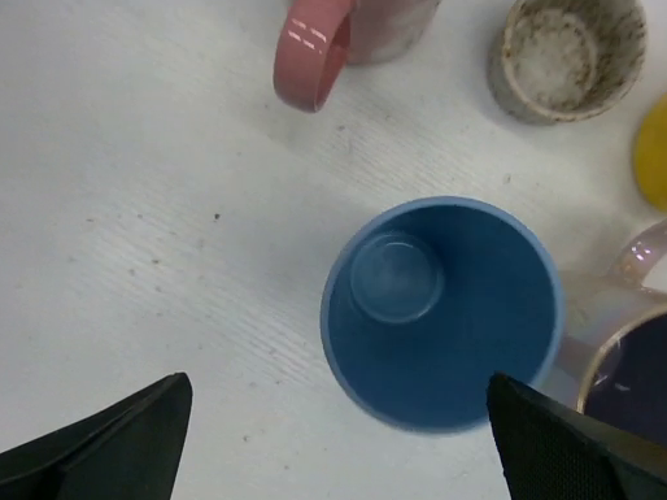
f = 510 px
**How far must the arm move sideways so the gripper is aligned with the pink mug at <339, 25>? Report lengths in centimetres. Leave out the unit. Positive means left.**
-0.1

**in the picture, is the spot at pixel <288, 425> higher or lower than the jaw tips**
Lower.

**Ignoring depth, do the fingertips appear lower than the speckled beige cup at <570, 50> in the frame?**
Yes.

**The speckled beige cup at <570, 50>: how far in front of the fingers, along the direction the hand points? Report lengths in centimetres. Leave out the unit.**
20.7

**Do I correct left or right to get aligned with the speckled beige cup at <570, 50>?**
right

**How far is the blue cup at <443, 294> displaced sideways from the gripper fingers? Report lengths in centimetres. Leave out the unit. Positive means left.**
-6.1

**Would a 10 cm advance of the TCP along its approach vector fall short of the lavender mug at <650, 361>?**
No.

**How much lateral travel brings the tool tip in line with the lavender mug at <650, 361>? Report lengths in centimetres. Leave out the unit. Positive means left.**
-17.2

